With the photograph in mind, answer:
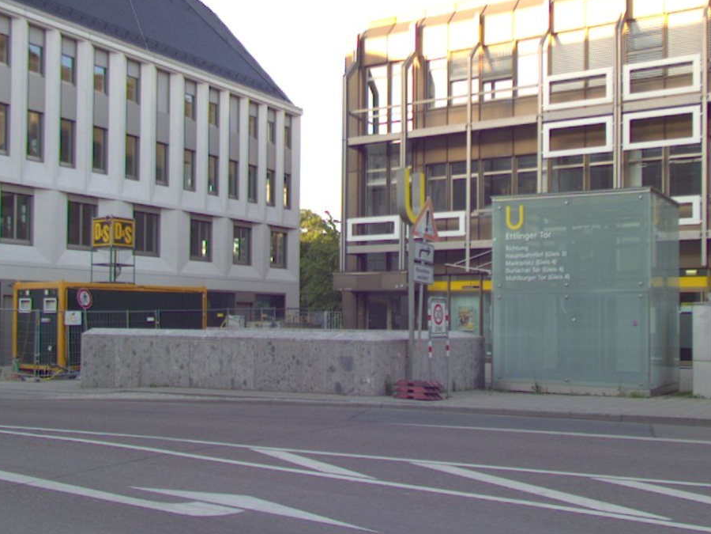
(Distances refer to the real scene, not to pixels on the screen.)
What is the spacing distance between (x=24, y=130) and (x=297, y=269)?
56.9ft

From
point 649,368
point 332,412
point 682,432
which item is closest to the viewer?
point 682,432

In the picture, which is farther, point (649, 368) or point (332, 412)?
point (649, 368)

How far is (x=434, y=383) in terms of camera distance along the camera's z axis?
627 inches

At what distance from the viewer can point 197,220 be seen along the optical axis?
123 ft

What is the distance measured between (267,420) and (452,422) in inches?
106

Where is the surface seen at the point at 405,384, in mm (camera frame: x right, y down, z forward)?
(876, 2014, 13799)

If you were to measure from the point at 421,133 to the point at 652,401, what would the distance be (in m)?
15.8

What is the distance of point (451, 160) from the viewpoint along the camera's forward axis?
94.6 ft

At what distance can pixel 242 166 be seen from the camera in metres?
40.3

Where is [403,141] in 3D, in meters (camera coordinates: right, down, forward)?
(1.73, -4.40, 28.61)

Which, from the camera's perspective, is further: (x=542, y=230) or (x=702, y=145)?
(x=702, y=145)

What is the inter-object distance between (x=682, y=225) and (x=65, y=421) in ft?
66.6

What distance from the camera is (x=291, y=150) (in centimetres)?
4391

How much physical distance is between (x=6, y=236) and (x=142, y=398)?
22395mm

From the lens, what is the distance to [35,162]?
30.6 metres

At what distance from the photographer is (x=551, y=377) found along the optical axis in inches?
655

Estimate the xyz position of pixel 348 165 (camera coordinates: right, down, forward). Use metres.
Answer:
(-0.26, -3.80, 30.82)

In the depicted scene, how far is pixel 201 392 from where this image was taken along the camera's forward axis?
1607 cm

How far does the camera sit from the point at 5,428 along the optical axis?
10222mm

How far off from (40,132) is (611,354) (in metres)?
24.0

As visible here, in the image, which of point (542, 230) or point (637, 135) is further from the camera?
point (637, 135)

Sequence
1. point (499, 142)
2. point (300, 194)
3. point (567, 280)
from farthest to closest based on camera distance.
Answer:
point (300, 194), point (499, 142), point (567, 280)
